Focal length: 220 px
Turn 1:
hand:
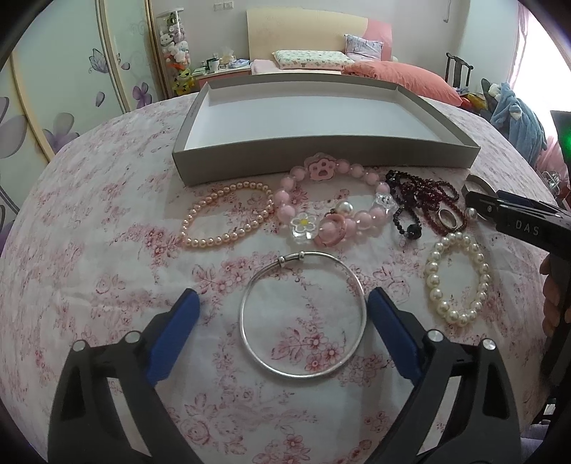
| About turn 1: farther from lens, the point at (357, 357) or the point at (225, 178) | point at (225, 178) |
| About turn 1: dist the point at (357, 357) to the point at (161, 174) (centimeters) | 21.3 |
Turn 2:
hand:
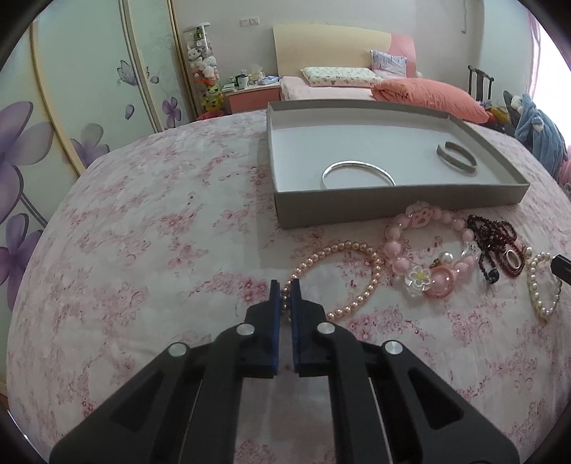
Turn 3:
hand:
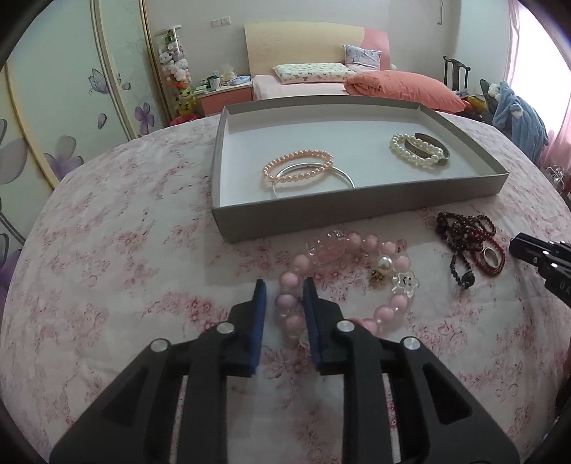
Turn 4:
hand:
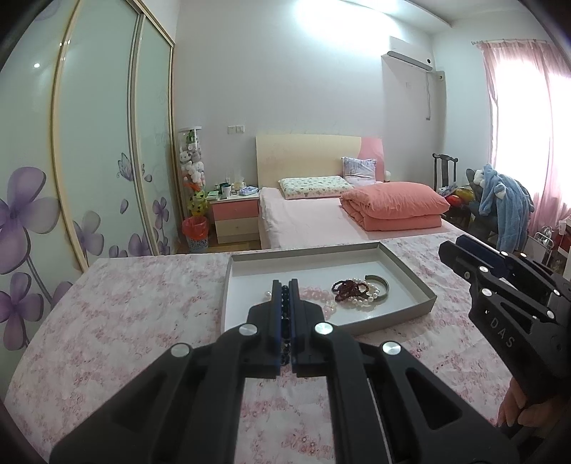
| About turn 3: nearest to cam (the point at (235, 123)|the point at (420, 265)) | point at (420, 265) |
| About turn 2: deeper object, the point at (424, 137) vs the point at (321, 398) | point at (424, 137) |
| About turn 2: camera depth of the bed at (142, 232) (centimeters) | 17.5 |
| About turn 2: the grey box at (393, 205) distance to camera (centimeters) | 14.9 |
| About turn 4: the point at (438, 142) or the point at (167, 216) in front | point at (167, 216) |
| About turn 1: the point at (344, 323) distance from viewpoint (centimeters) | 10.7 |
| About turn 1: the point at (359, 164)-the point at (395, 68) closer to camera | point at (359, 164) |
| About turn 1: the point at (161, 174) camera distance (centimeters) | 17.9 |
